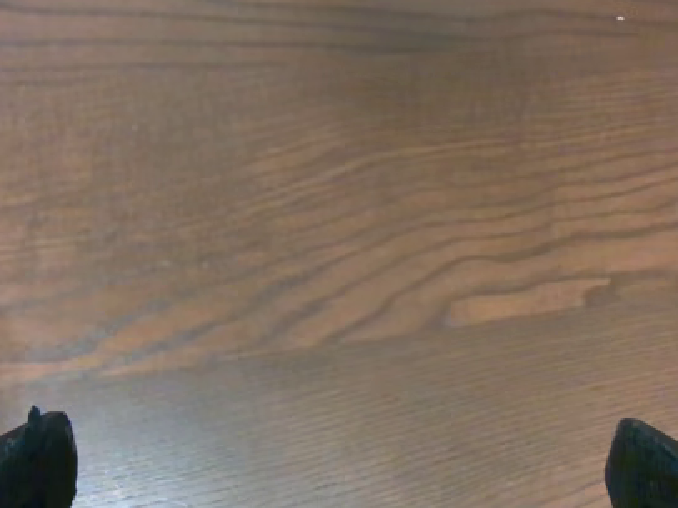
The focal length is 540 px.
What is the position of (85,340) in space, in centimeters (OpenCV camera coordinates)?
(-15.6, 5.4, 33.2)

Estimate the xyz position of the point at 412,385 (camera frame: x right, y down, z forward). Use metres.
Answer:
(0.047, 0.085, 0.347)

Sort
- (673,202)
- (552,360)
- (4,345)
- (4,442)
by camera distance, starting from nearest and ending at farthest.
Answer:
(4,442) → (4,345) → (552,360) → (673,202)

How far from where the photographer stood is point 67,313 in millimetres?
333

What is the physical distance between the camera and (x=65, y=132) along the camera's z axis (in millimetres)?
347

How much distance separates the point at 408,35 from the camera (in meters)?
0.38

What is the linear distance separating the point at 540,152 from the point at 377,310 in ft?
0.52

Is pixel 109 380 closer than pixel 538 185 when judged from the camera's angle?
Yes

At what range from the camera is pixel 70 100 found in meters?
0.35

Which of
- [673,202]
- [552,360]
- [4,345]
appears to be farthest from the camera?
[673,202]

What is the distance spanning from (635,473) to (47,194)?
0.35 metres

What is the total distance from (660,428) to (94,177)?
1.340 ft

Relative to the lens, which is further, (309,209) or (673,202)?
(673,202)

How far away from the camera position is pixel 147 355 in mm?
334

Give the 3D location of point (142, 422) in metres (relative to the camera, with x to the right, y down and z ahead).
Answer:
(-0.120, 0.103, 0.329)

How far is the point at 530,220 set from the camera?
1.209ft

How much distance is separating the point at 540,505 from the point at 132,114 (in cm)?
36.7

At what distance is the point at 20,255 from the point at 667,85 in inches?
18.03

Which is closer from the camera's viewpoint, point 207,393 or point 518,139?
point 207,393

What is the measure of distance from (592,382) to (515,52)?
234 millimetres

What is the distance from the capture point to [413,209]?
14.25 inches

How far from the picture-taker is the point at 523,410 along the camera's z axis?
1.153ft

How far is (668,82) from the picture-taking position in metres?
0.39
